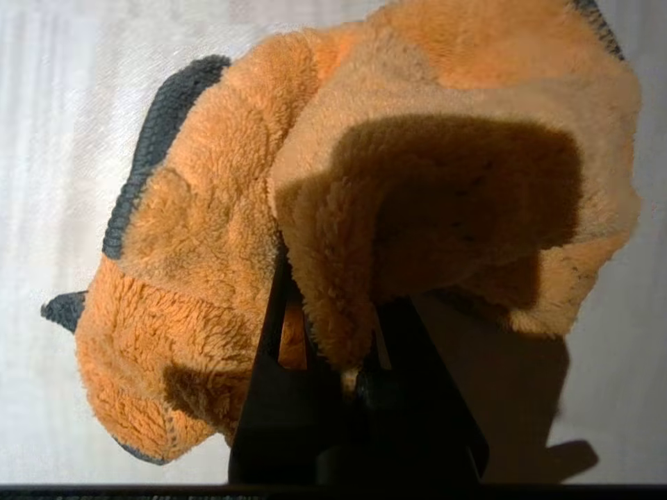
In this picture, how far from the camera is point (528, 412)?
16.9 centimetres
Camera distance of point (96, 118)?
15.4 centimetres
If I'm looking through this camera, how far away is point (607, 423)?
17.3 centimetres
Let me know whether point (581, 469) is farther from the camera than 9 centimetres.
yes
